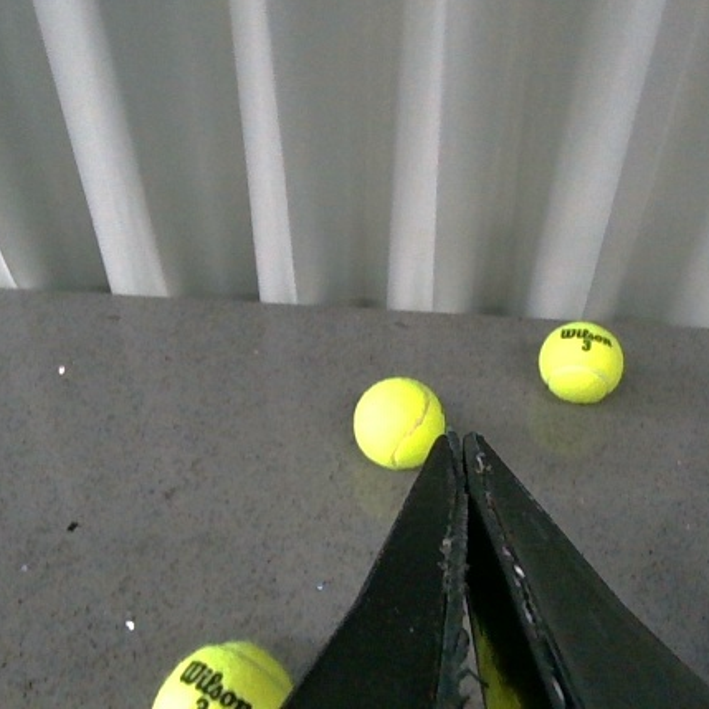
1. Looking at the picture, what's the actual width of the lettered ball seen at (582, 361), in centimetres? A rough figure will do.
About 7 centimetres.
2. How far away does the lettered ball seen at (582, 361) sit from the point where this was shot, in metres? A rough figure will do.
About 0.53 metres.
